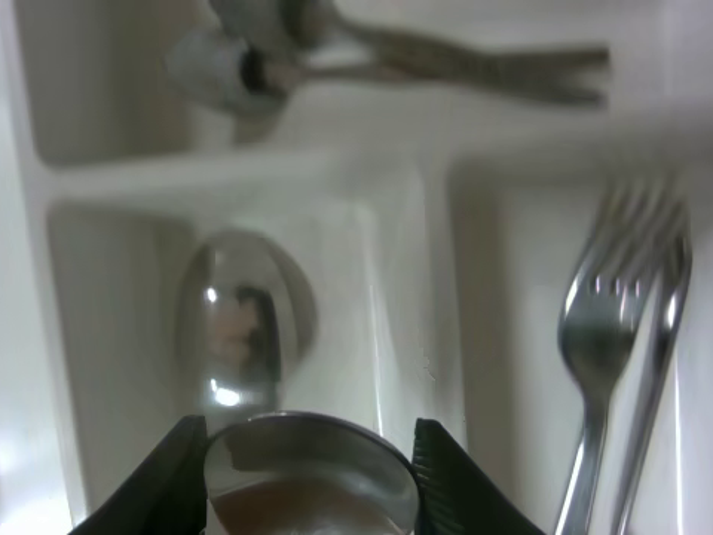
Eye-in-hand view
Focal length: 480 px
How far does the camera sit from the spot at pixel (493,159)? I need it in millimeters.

166 millimeters

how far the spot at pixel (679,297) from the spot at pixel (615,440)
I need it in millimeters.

54 millimeters

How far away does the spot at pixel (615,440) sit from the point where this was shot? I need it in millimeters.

180 millimeters

